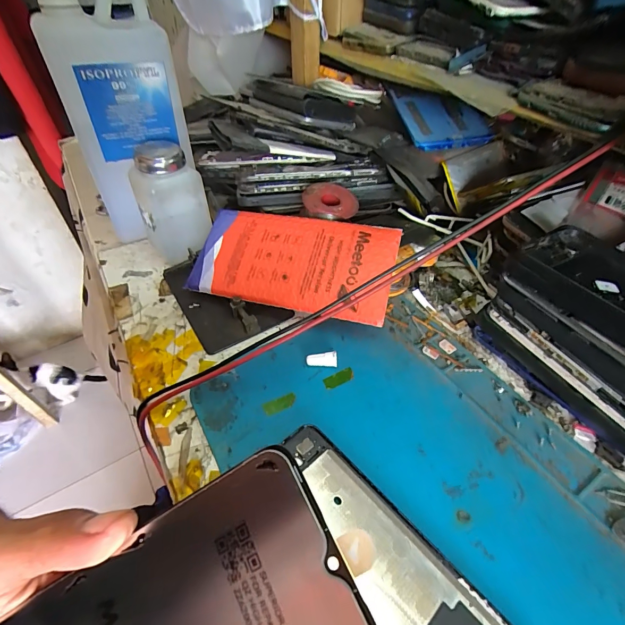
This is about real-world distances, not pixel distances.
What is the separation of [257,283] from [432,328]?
0.150 meters

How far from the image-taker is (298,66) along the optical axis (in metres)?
0.439

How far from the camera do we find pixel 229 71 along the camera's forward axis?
0.463m

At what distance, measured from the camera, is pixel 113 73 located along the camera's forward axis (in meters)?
0.293

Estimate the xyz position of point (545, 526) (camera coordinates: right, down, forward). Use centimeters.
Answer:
(12.8, 11.8, 19.8)

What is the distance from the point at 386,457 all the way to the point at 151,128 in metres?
0.340

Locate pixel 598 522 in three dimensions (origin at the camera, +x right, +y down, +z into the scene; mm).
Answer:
(158, 116, 198)

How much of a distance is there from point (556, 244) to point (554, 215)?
7.3 centimetres

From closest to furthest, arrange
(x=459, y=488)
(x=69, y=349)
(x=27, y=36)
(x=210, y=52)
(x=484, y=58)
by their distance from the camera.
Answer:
1. (x=459, y=488)
2. (x=484, y=58)
3. (x=210, y=52)
4. (x=27, y=36)
5. (x=69, y=349)

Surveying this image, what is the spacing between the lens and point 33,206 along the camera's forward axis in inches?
45.98

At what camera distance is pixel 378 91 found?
0.362m

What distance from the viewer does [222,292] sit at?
305mm

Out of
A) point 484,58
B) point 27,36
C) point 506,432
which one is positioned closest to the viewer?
point 506,432

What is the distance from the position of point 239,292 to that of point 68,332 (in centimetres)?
145.5

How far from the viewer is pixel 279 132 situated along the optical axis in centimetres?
36.6

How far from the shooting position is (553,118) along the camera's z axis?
0.790 feet

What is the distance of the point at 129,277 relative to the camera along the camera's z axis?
34.4 cm

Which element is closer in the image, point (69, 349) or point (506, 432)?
point (506, 432)

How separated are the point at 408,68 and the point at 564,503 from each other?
35.6cm

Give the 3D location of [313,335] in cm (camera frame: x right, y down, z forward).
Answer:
(0.1, 1.8, 28.2)

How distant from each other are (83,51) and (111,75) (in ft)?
0.075

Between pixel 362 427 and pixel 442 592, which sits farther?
pixel 362 427

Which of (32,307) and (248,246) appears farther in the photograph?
(32,307)
